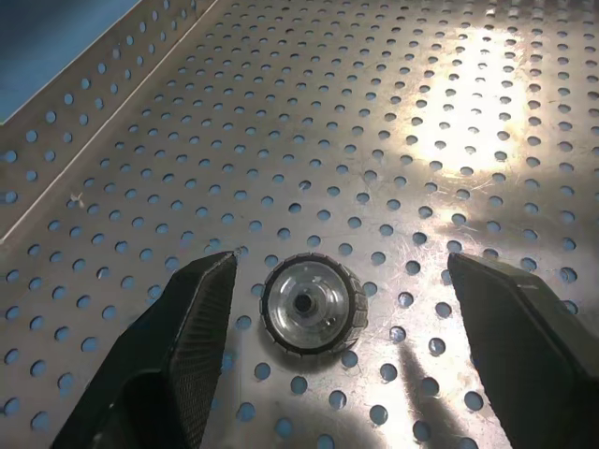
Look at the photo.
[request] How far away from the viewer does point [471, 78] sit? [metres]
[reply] around 0.216m
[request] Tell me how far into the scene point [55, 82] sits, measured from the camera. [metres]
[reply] around 0.190m
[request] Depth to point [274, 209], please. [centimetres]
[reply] around 17.6cm
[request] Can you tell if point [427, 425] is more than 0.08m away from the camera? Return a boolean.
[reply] true
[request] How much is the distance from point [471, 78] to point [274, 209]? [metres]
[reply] around 0.145m
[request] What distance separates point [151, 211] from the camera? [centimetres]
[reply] around 18.1cm
